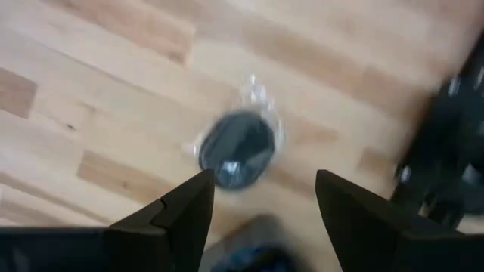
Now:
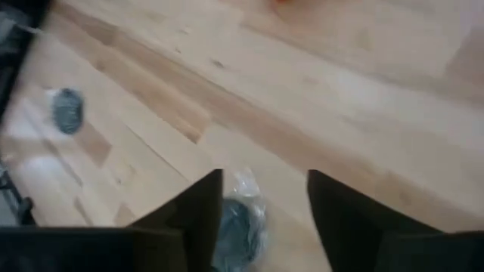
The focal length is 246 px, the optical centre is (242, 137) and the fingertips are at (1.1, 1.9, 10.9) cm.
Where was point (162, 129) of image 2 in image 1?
[127, 52]
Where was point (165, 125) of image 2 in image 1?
[130, 44]
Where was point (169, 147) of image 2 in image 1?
[144, 73]
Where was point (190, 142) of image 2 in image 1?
[174, 64]
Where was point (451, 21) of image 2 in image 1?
out of view
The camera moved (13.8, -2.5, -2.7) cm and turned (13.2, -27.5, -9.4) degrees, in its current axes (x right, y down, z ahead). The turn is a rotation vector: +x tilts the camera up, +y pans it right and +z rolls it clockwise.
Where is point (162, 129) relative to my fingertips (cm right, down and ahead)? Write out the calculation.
Same point in image 1: (127, 52)
Lens distortion: small
Without the rotation = (127, 52) rotated by (-13.2, 27.5, 9.4) degrees = (264, 111)
Disparity in x = 264 - 162 = 102 px
Pixels from centre = 264 - 242 = 22 px
Depth = (focal length * move right - pixels from centre * move ahead) / disparity = (246 * 13.8 - 22 * (-2.7)) / 102 = (3394.8 - (-59.4)) / 102 = 3454.2 / 102 = 33.9 cm
Right of the camera = (x - centre x) * depth / focal length = (162 - 242) * 33.9 / 246 = -11.0 cm
Down from the camera = (y - centre y) * depth / focal length = (129 - 137) * 33.9 / 246 = -1.1 cm
From the fingertips = (right, down, depth) - fingertips = (-11.0, -1.1, 33.9) - (1.1, 1.9, 10.9) = (-12.1, -3.0, 23.0) cm
Between the fingers? no
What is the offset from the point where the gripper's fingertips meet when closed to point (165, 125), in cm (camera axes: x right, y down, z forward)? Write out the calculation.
Same point in image 1: (130, 44)
Lens distortion: small
Without the rotation = (130, 44) rotated by (-13.2, 27.5, 9.4) degrees = (267, 104)
Disparity in x = 267 - 165 = 102 px
Pixels from centre = 267 - 242 = 25 px
Depth = (focal length * move right - pixels from centre * move ahead) / disparity = (246 * 13.8 - 25 * (-2.7)) / 102 = (3394.8 - (-67.5)) / 102 = 3462.3 / 102 = 33.9 cm
Right of the camera = (x - centre x) * depth / focal length = (165 - 242) * 33.9 / 246 = -10.6 cm
Down from the camera = (y - centre y) * depth / focal length = (125 - 137) * 33.9 / 246 = -1.7 cm
From the fingertips = (right, down, depth) - fingertips = (-10.6, -1.7, 33.9) - (1.1, 1.9, 10.9) = (-11.7, -3.6, 23.0) cm
Between the fingers? no
